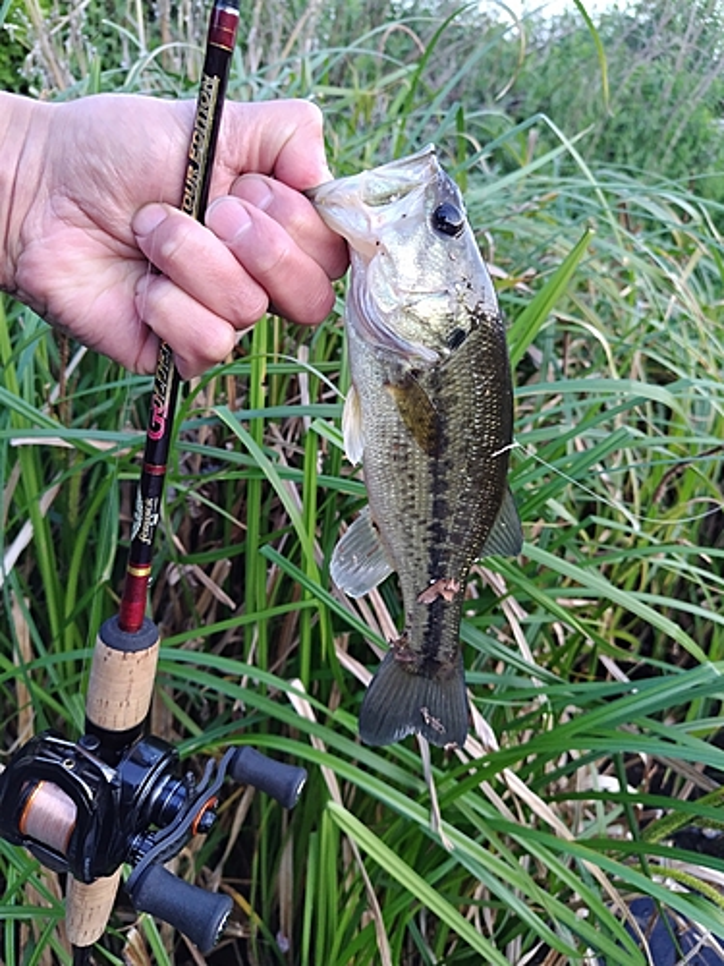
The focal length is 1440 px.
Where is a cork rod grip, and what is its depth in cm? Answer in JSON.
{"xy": [112, 733], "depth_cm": 54.3}
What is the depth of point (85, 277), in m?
0.579
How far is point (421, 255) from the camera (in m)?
0.552
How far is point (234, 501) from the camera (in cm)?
73.1
